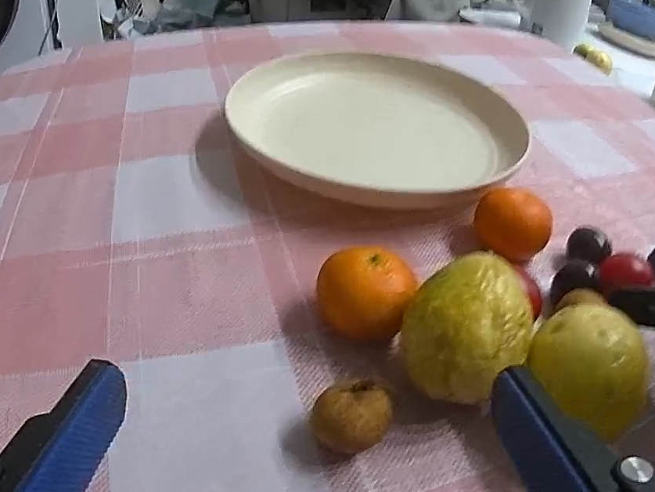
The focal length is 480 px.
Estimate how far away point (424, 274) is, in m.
0.220
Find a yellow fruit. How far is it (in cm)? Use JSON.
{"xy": [587, 356], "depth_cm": 13.1}
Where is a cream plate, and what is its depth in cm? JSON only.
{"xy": [369, 130], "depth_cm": 31.5}
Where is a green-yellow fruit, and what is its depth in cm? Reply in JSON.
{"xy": [469, 318], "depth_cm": 14.0}
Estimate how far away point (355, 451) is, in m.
0.142
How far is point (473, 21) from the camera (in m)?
0.906
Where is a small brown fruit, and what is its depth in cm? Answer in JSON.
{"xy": [352, 413], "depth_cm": 14.0}
